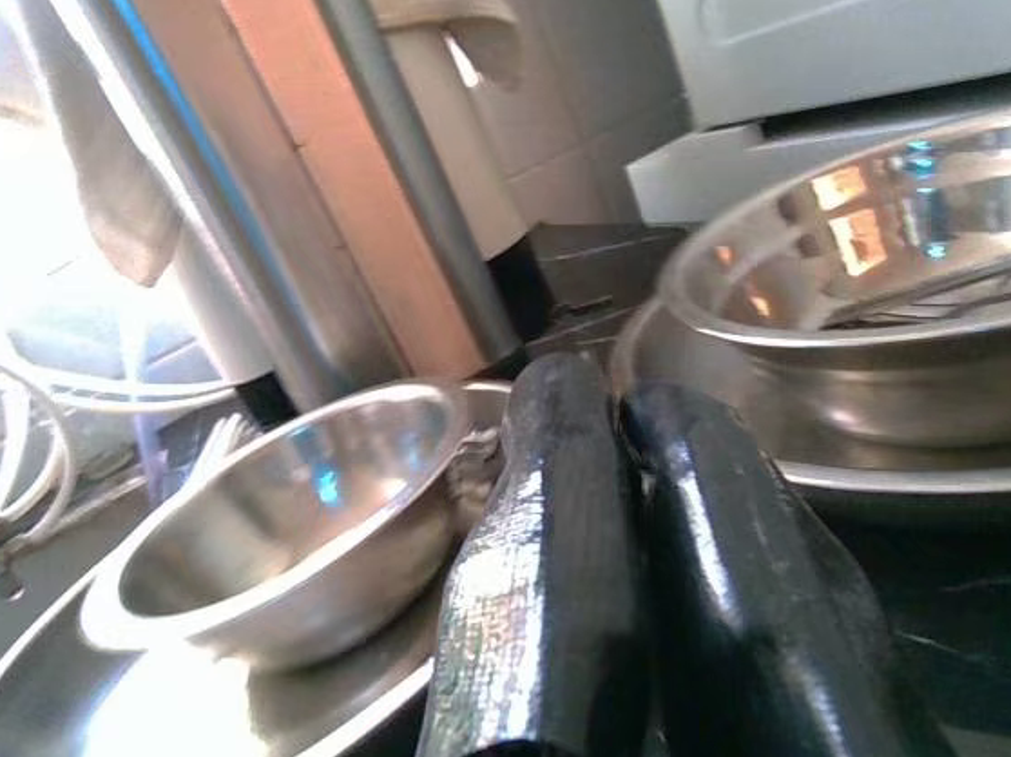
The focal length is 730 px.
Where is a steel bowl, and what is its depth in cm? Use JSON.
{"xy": [261, 562], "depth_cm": 23.7}
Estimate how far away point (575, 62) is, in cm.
62.6
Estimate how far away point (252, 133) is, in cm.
29.8
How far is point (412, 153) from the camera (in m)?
0.320
